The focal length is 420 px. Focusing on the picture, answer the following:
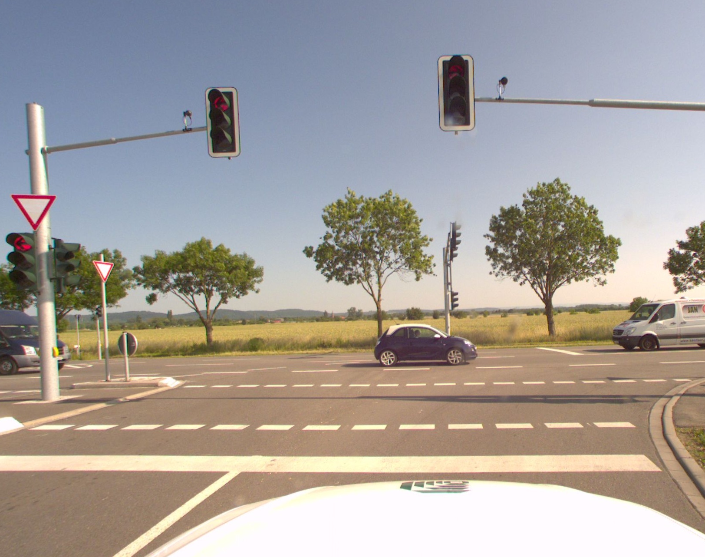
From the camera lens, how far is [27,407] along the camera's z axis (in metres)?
9.23

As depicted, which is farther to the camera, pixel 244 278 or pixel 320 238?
pixel 244 278

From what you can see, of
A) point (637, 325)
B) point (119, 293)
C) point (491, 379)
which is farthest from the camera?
point (119, 293)

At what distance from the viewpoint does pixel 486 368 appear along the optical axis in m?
12.5

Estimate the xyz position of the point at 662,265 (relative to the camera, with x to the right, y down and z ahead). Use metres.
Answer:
(27.42, -1.39, 33.31)

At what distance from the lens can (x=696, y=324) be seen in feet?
51.9

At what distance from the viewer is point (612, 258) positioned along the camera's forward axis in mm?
28742

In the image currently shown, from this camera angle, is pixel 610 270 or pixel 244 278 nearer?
pixel 610 270

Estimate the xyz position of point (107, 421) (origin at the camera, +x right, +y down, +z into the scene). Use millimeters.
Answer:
(-3758, 2252, 7231)

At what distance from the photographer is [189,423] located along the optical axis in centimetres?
686

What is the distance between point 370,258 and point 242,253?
36.7ft

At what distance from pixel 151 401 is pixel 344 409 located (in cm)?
419

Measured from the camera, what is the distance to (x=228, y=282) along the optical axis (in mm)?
36432

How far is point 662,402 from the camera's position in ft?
20.6

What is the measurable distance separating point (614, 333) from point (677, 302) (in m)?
2.91

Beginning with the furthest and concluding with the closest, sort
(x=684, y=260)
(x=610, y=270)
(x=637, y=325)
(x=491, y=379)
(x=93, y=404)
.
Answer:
(x=684, y=260) > (x=610, y=270) > (x=637, y=325) > (x=491, y=379) > (x=93, y=404)

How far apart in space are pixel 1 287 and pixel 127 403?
40.9m

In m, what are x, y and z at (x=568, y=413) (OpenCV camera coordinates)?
(3.36, 2.06, 5.90)

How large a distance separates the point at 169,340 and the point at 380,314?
24382mm

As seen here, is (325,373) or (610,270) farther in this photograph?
(610,270)

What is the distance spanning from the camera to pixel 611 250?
30.5m

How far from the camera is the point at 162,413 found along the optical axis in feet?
25.4

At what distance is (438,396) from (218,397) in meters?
4.62
